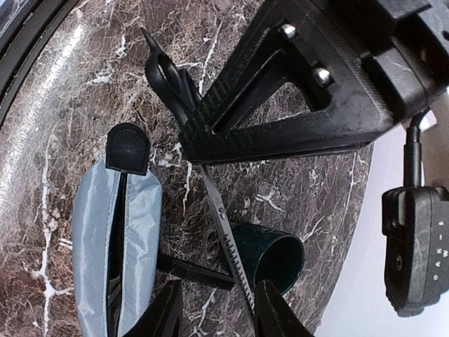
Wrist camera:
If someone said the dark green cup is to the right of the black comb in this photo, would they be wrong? No
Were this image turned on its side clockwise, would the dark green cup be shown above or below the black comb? Below
